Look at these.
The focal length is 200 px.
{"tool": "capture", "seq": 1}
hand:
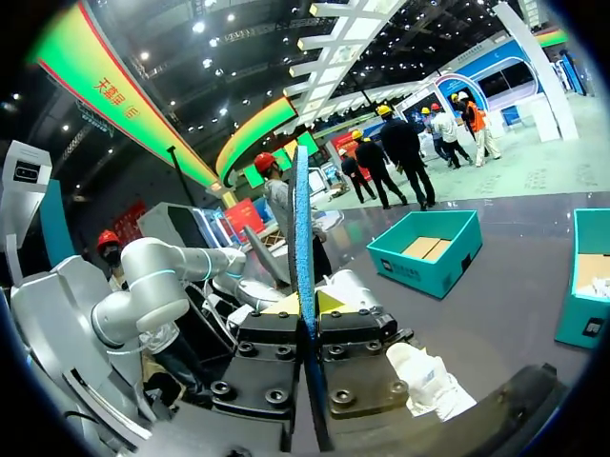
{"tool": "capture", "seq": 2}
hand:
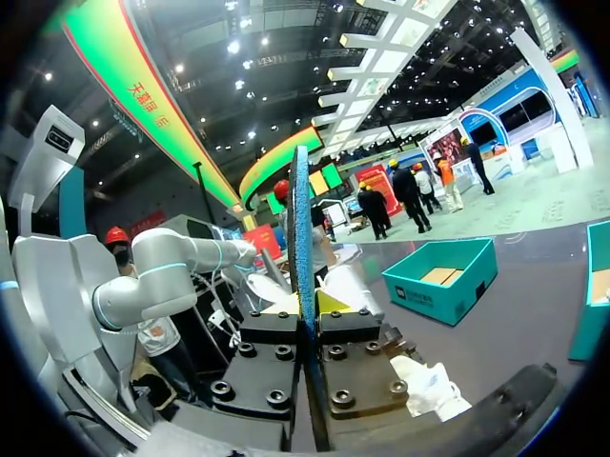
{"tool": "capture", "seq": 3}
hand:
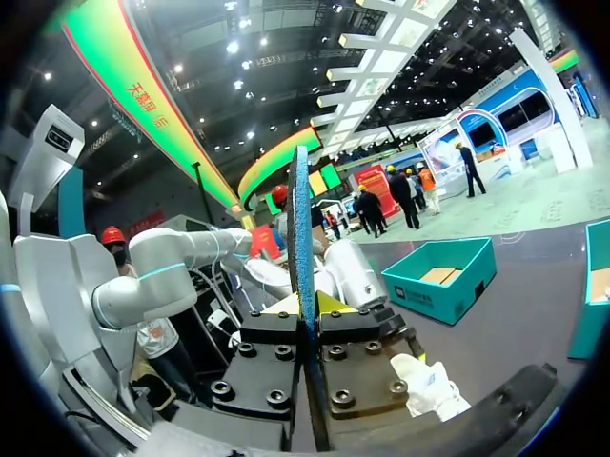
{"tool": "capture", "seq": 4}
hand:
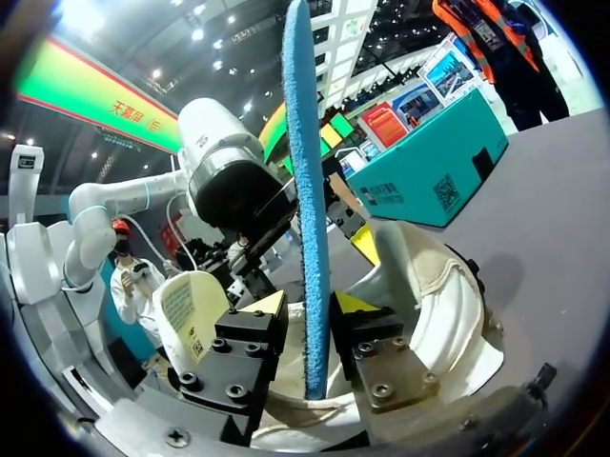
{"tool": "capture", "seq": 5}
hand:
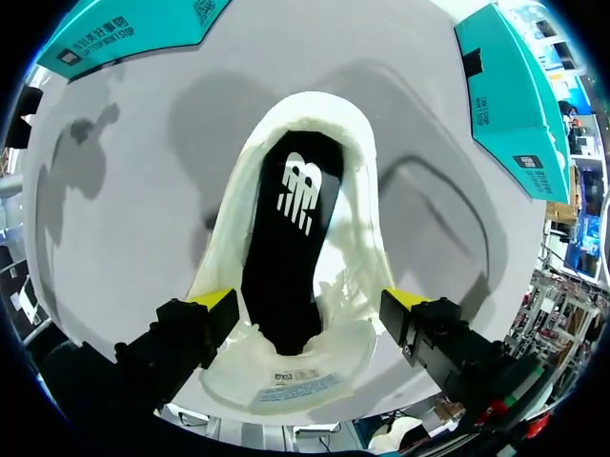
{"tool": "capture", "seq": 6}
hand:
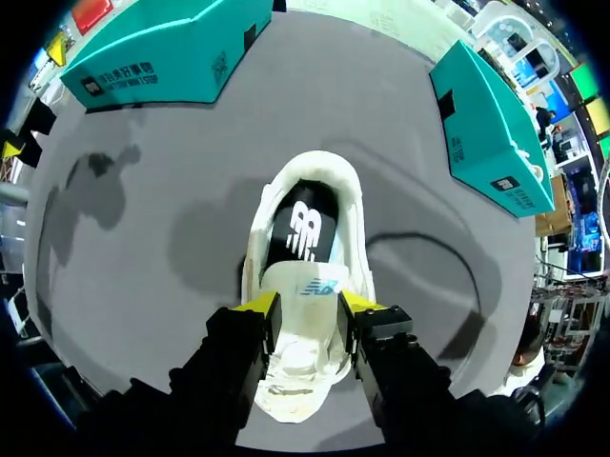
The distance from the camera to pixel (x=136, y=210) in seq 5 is 0.16 m.
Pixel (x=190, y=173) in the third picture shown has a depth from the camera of 6.38 m.
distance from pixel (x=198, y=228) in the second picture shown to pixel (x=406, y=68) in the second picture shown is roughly 9.31 m
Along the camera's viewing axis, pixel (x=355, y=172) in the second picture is 8.26 m out.
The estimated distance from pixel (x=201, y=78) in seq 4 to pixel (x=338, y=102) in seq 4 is 5.46 m.
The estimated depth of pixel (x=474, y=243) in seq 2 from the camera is 0.55 m.
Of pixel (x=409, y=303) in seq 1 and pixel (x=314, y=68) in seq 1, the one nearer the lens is pixel (x=409, y=303) in seq 1.
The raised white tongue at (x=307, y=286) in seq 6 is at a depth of 0.12 m.
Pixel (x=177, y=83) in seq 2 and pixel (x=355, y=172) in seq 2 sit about 7.40 m from each other.
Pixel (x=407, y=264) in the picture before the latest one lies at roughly 0.22 m from the camera.
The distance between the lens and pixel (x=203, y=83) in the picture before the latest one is 0.16 m.
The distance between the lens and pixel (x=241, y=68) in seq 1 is 4.72 m.
